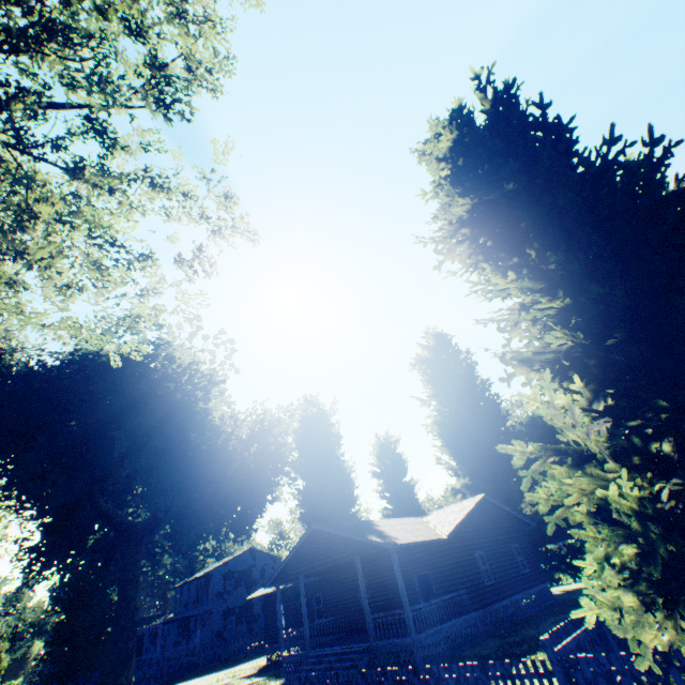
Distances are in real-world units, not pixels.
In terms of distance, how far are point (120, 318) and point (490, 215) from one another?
33508 millimetres

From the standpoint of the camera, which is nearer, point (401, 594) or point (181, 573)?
point (401, 594)

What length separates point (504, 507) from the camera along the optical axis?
966 inches

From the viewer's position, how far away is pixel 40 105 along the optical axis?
21.1 feet

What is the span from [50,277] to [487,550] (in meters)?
25.5

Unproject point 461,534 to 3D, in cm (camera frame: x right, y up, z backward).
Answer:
(712, -1146, -2042)

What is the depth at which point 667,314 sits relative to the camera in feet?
21.0

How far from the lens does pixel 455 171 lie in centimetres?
1055

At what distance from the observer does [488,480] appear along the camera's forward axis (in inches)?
1165

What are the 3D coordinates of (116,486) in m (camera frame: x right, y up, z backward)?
(-22.91, -14.57, -34.66)

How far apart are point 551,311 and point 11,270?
1468 centimetres

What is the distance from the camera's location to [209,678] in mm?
26641

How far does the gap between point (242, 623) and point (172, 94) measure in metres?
50.0

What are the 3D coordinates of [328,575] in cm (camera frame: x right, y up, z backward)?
(-107, -1719, -2530)

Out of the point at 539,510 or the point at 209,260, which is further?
the point at 209,260

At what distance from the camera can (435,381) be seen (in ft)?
117

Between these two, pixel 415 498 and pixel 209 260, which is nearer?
pixel 209 260

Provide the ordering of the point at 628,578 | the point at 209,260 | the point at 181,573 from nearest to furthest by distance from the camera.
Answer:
1. the point at 628,578
2. the point at 209,260
3. the point at 181,573

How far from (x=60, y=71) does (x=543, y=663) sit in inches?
611

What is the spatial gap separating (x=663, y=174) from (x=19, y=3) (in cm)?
1166

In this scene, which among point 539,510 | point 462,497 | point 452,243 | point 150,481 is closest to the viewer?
point 539,510

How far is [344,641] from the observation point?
19.2m

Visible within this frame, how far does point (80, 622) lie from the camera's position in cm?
2089
